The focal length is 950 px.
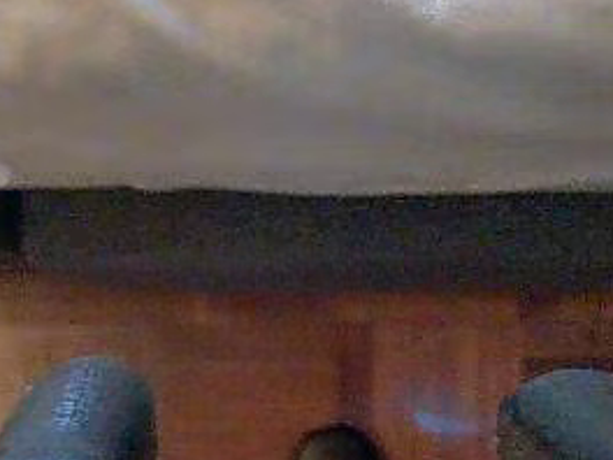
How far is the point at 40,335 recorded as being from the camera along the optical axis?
67.0 centimetres

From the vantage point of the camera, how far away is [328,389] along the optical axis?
0.667 metres

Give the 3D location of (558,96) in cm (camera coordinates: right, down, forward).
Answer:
(7.2, -3.7, 27.8)

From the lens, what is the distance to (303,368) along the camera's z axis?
67.0 cm

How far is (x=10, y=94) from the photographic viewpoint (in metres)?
0.282

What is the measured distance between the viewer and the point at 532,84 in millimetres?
275

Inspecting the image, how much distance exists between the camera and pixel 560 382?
0.315 feet

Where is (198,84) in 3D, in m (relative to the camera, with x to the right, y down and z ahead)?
(-0.032, -0.042, 0.279)

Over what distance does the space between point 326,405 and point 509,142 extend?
1.302ft

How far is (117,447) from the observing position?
78 mm

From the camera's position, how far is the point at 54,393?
85 mm

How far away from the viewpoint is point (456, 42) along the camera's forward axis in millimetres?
265

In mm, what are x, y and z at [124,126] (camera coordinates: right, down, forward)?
(-58, -32, 298)

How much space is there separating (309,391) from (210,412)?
0.074 meters
